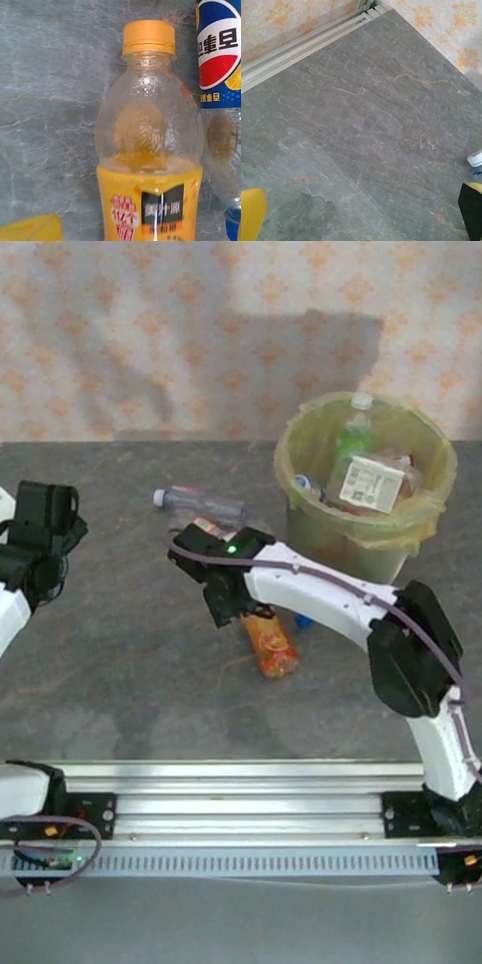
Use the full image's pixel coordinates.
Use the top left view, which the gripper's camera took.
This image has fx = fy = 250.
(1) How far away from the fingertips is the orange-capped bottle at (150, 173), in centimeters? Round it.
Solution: Roughly 3 cm.
